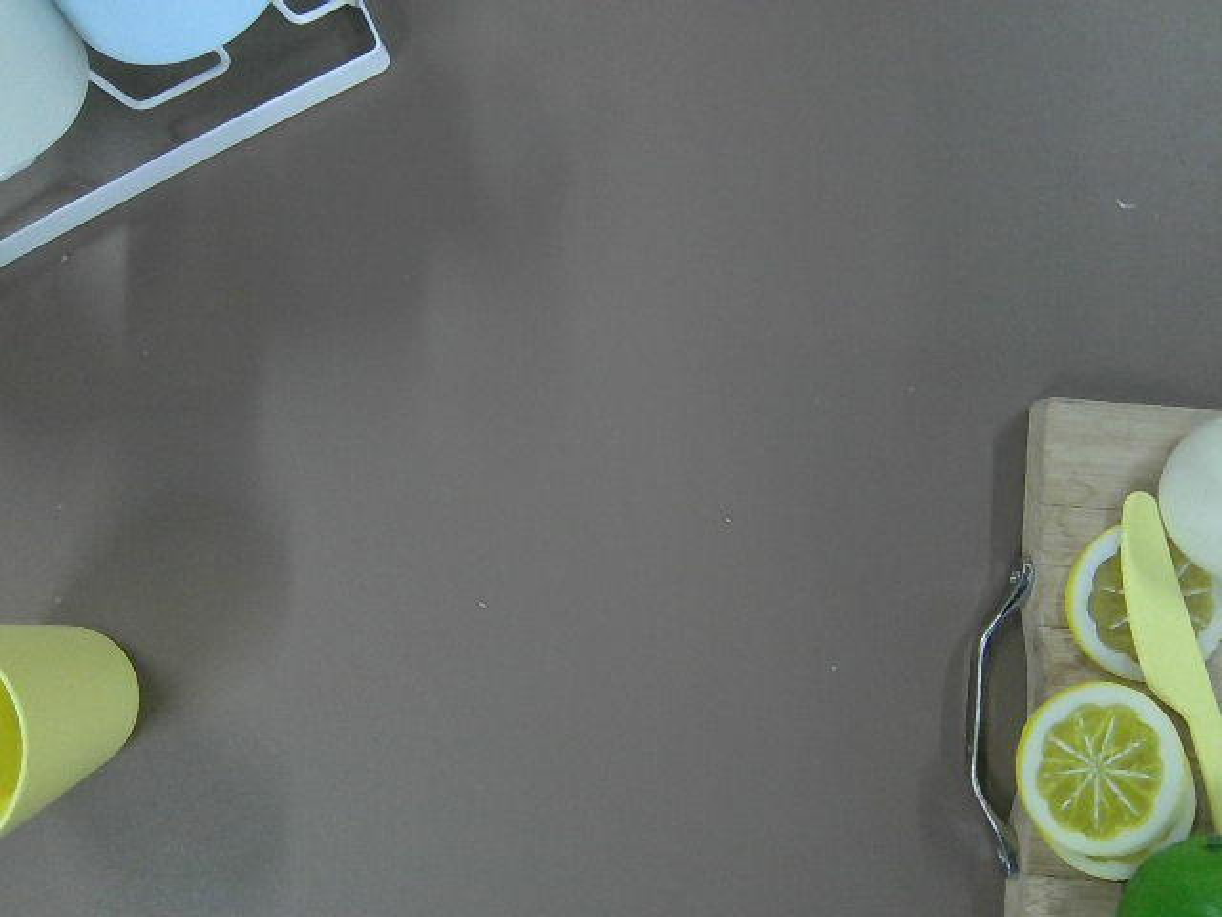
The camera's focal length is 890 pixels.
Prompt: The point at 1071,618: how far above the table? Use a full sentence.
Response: The point at 1071,618 is 19 millimeters above the table.

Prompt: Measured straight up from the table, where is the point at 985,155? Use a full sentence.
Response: Measured up from the table, the point at 985,155 is at 0 millimeters.

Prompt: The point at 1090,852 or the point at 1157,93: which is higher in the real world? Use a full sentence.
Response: The one that's higher is the point at 1090,852.

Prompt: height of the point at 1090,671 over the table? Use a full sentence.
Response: Measured up from the table, the point at 1090,671 is at 17 millimeters.

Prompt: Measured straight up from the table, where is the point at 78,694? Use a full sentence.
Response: Measured up from the table, the point at 78,694 is at 42 millimeters.

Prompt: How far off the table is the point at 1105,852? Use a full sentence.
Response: The point at 1105,852 is 32 millimeters above the table.

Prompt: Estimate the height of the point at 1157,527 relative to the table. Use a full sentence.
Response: Relative to the table, the height of the point at 1157,527 is 23 millimeters.

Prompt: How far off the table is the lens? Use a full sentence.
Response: The camera is 348 millimeters above the table.

